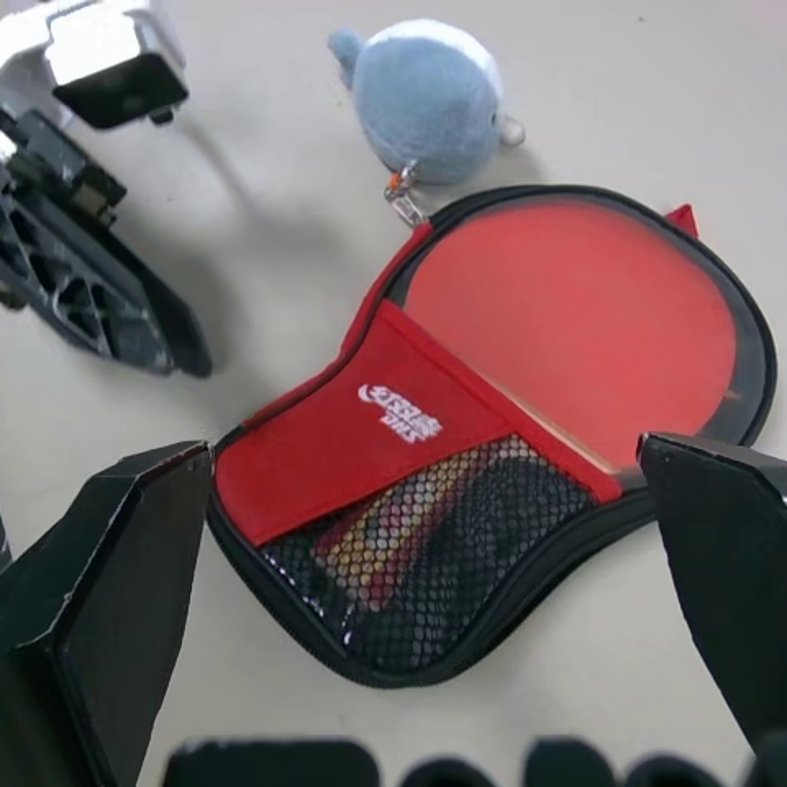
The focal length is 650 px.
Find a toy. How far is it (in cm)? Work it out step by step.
Pixel: (422, 81)
Edges: (362, 121), (495, 66)
Span in the image = √((495 - 362)² + (121 - 66)²) = 144 px
Real span ≈ 6.9 cm
Depth = focal length × real span / span in the image = 650 × 6.9 / 144 = 31.1 cm
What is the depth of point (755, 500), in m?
0.074
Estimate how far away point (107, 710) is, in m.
0.064
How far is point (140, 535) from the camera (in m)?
0.074
